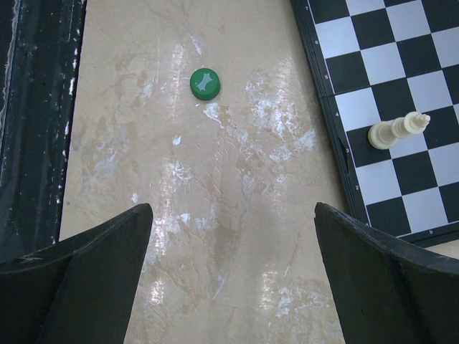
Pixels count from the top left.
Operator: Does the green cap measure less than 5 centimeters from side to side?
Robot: yep
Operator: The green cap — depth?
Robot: Roughly 27.4 centimeters.
